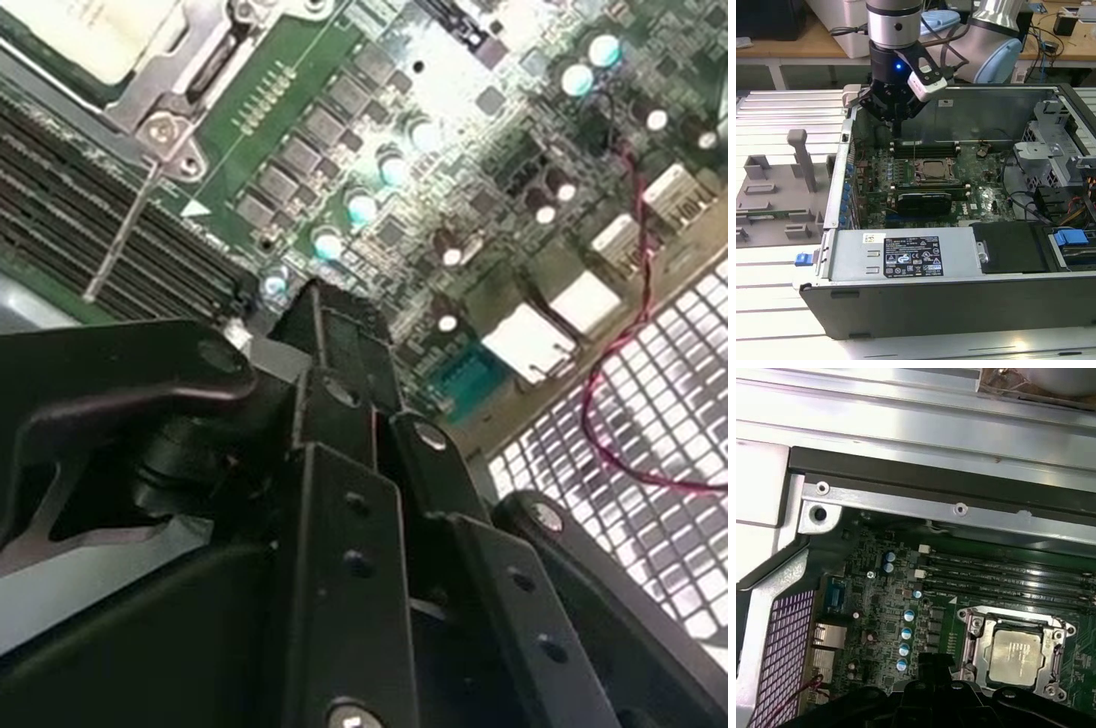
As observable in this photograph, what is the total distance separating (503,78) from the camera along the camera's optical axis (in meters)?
0.229

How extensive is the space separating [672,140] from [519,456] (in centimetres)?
9.8

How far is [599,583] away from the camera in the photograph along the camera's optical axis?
113 mm

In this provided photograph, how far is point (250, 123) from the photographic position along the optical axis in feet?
0.748

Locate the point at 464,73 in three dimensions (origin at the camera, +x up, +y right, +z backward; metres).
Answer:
(0.079, 0.027, -0.227)

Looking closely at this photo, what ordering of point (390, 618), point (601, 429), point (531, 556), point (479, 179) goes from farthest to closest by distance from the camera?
point (479, 179), point (601, 429), point (531, 556), point (390, 618)

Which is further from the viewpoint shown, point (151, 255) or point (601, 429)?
point (151, 255)

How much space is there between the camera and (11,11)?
0.660 feet

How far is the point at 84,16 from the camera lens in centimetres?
20.3

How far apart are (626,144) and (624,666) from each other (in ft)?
0.567

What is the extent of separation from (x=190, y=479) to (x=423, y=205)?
0.506 feet

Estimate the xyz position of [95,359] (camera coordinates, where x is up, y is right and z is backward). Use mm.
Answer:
(1, -33, -98)

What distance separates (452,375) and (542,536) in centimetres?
15.5

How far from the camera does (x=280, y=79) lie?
22.3 cm

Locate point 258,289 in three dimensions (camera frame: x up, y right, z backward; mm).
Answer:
(22, -32, -249)

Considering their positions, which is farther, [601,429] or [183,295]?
[183,295]

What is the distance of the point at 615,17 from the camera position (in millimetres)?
223

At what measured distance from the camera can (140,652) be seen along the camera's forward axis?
0.229 feet

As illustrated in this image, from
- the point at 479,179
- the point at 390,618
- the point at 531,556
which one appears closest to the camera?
the point at 390,618

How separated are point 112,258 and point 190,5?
0.250 ft

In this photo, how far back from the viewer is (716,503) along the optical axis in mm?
179

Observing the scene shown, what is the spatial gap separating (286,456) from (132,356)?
0.024 meters
